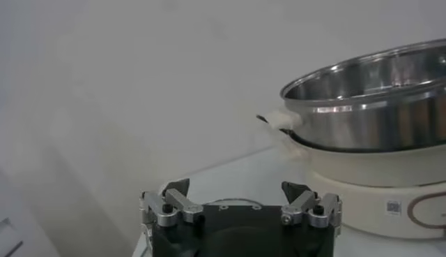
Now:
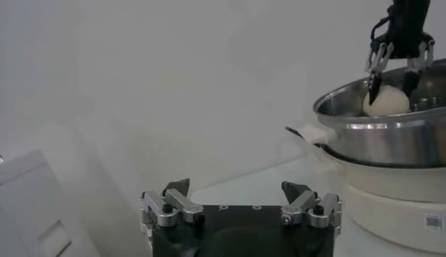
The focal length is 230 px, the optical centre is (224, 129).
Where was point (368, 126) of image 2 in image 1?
[334, 109]
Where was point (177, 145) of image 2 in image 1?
[143, 135]
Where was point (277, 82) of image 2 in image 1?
[248, 68]
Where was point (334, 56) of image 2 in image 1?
[306, 42]
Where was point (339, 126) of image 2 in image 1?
[305, 111]
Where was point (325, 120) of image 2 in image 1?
[291, 105]
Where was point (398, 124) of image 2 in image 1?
[363, 106]
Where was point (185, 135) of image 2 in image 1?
[151, 124]
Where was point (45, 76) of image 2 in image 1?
out of view
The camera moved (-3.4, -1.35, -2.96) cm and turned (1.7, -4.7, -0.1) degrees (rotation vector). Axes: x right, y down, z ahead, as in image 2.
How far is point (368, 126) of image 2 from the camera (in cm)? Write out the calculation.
Match in image 1: (334, 109)
Lens distortion: small
Corrected for the turn = (334, 109) rotated by (-1.7, 4.7, 0.1) degrees = (358, 115)
Shift in y = 115 - 126 = -11 px
Pixels from centre = 115 - 129 = -14 px
Depth = (focal length * move down - pixels from centre * move ahead) / shift = (230 * (-1.35) - (-14) * (-2.96)) / (-11) = (-310.5 - 41.44) / (-11) = -351.94 / (-11) = 32.0 cm
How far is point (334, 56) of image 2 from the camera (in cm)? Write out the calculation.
Match in image 1: (306, 42)
Lens distortion: small
Corrected for the turn = (306, 42) rotated by (-1.7, 4.7, 0.1) degrees = (327, 47)
Shift in y = 47 - 56 = -9 px, too small to triangulate
Estimated depth ~ 65.1 cm
